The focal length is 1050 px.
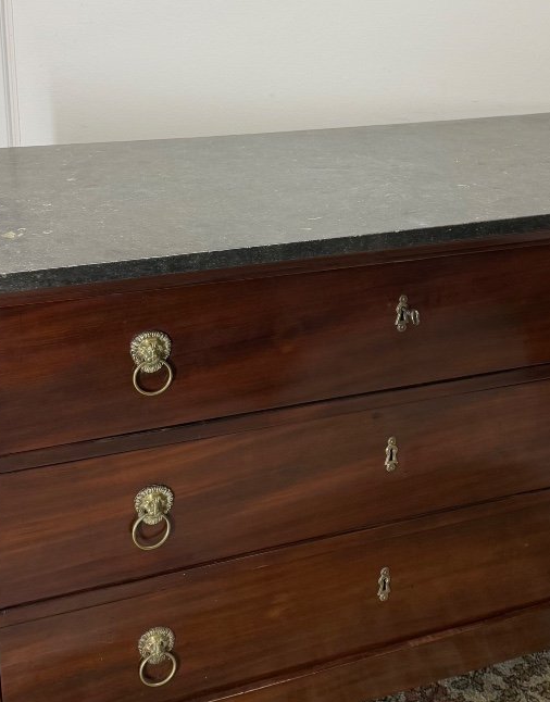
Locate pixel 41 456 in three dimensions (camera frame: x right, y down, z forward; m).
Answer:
(-0.35, 0.16, 1.60)

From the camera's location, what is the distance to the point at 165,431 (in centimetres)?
166

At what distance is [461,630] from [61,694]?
754 millimetres

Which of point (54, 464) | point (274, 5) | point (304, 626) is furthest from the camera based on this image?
point (274, 5)

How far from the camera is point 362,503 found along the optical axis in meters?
1.85

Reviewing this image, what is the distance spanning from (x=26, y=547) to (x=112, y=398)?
0.87 feet

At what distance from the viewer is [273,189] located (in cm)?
182

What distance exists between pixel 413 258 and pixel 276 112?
886mm

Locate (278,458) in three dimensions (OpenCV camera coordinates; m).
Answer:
(0.01, 0.18, 1.75)

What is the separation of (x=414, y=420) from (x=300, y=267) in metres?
0.39

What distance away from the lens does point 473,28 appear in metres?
2.43

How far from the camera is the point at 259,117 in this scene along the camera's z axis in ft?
7.98

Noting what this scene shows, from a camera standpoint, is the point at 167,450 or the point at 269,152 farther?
the point at 269,152

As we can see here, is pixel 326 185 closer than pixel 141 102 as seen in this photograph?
Yes

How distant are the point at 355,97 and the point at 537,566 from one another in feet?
3.74

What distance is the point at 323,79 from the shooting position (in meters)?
2.42

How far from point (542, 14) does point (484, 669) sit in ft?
4.97

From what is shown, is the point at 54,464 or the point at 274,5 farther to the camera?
the point at 274,5

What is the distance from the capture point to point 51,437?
1589 millimetres

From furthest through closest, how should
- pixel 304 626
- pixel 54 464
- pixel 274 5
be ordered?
pixel 274 5, pixel 304 626, pixel 54 464

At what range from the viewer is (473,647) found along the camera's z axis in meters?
2.06

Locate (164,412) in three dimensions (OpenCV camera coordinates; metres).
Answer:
(-0.17, 0.09, 1.64)

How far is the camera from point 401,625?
6.53ft
